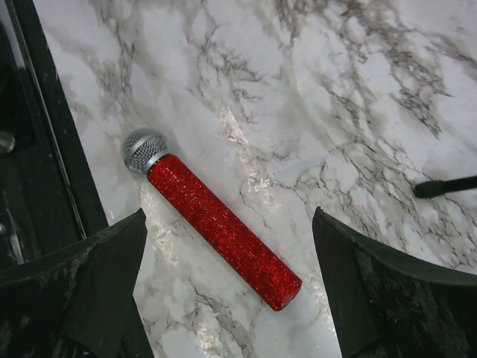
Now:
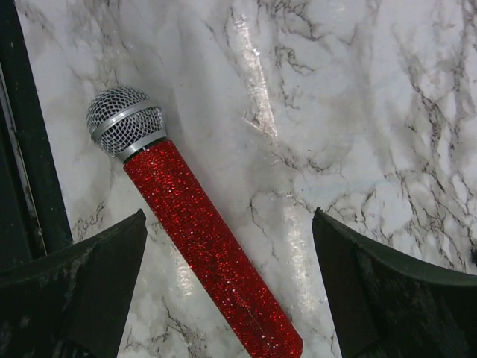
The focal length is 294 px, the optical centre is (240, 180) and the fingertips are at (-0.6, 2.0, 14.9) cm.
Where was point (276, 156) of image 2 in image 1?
[250, 155]
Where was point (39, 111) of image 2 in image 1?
[86, 166]
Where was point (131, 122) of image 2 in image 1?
[149, 144]
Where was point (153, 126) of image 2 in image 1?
[163, 146]
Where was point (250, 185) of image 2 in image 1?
[237, 179]
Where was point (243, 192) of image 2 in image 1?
[233, 185]
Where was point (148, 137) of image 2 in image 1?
[160, 153]
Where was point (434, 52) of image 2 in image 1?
[335, 70]
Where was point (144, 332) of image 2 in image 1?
[179, 311]
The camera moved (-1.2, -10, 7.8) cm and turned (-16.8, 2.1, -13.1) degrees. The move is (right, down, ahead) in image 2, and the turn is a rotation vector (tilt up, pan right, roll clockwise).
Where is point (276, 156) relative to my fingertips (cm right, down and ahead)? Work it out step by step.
Match in image 1: (250, 155)
Lens distortion: small
With the camera's turn undone = (250, 155) rotated by (16.8, -2.1, 13.1) degrees = (256, 66)
Parallax in y = 66 − 156 = -90 px
Pixels from centre = 66 − 180 = -114 px
Depth = (focal length × move down − pixels from centre × move ahead) / parallax = (294 × (-10) − (-114) × 7.8) / (-90) = (-2940 − (-889.2)) / (-90) = -2050.8 / (-90) = 22.8 cm
Right of the camera = (x − centre x) × depth / focal length = (276 − 240) × 22.8 / 294 = 2.8 cm
Down from the camera = (y − centre y) × depth / focal length = (156 − 180) × 22.8 / 294 = -1.9 cm
Offset = (right, down, depth) − fingertips = (2.8, -1.9, 22.8) − (-0.6, 2.0, 14.9) = (3.4, -3.9, 7.9) cm
Between the fingers? no
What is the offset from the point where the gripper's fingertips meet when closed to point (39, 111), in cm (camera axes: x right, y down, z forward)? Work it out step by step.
Match in image 1: (86, 166)
Lens distortion: small
With the camera's turn undone = (86, 166) rotated by (16.8, -2.1, 13.1) degrees = (77, 34)
Parallax in y = 34 − 111 = -77 px
Pixels from centre = 34 − 180 = -146 px
Depth = (focal length × move down − pixels from centre × move ahead) / parallax = (294 × (-10) − (-146) × 7.8) / (-77) = (-2940 − (-1138.8)) / (-77) = -1801.2 / (-77) = 23.4 cm
Right of the camera ≈ -16.3 cm
Down from the camera ≈ -5.6 cm
Offset = (right, down, depth) − fingertips = (-16.3, -5.6, 23.4) − (-0.6, 2.0, 14.9) = (-15.7, -7.6, 8.5) cm
Between the fingers? no
